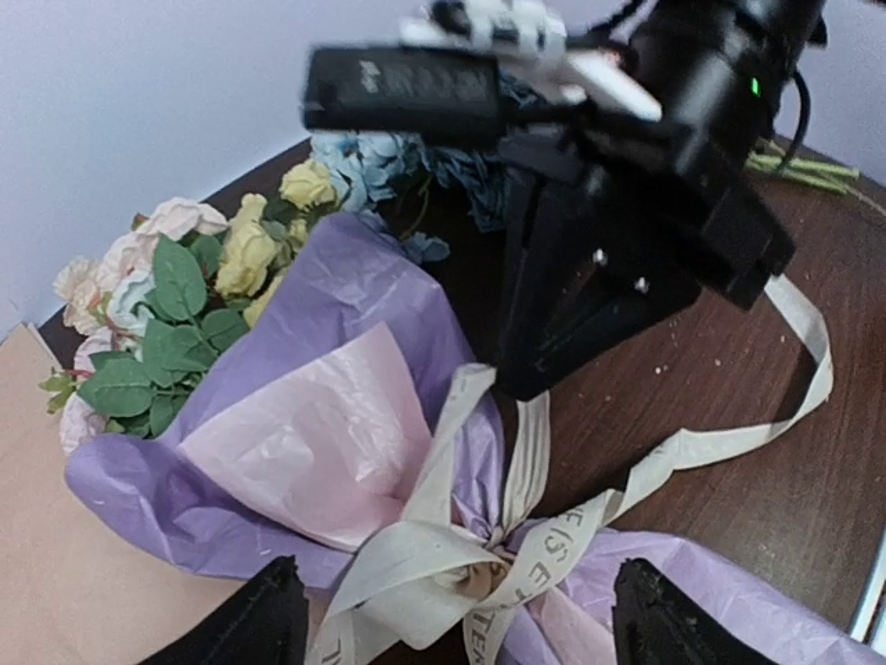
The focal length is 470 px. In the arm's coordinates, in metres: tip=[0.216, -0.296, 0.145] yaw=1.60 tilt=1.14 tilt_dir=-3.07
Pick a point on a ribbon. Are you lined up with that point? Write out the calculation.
Ribbon: pixel (389, 596)
Going straight down, the gripper lands at: (482, 628)
Offset right in the image ≈ -0.024 m
Offset up in the image ≈ 0.004 m
Image right, in the arm's axes = (cos(yaw), sin(yaw)) = (cos(1.60), sin(1.60)) = (-0.029, 1.000)
Image up, in the arm's axes = (-sin(yaw), cos(yaw)) = (-1.000, -0.029)
Move = offset right × image right + offset up × image up = -0.024 × (-0.029, 1.000) + 0.004 × (-1.000, -0.029) = (-0.003, -0.024) m
Target = tip + move = (0.216, -0.296) + (-0.003, -0.024) = (0.213, -0.320) m
Distance to move = √((-0.003)² + (-0.024)²) = 0.024 m
Lined up (within 0.02 m)? 0.024 ≥ 0.02, so no
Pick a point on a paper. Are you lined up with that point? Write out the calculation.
Paper: pixel (87, 599)
Going straight down, the gripper lands at: (482, 628)
Offset right in the image ≈ -0.250 m
Offset up in the image ≈ -0.010 m (measured parallel to the ground, though from here the point appears above the landing spot)
Image right, in the arm's axes = (cos(yaw), sin(yaw)) = (cos(1.60), sin(1.60)) = (-0.029, 1.000)
Image up, in the arm's axes = (-sin(yaw), cos(yaw)) = (-1.000, -0.029)
Move = offset right × image right + offset up × image up = -0.250 × (-0.029, 1.000) + (-0.010) × (-1.000, -0.029) = (0.017, -0.250) m
Target = tip + move = (0.216, -0.296) + (0.017, -0.250) = (0.233, -0.546) m
Distance to move = √(0.017² + (-0.250)²) = 0.251 m
Lined up (within 0.02 m)? 0.251 ≥ 0.02, so no
